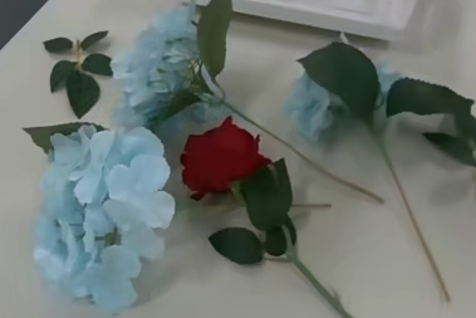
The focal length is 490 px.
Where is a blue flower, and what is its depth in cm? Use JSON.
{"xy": [104, 213], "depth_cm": 39.4}
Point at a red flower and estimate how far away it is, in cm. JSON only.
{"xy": [222, 159], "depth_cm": 46.4}
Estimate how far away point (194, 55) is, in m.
0.513
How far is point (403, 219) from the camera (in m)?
0.499
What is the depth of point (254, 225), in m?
0.467
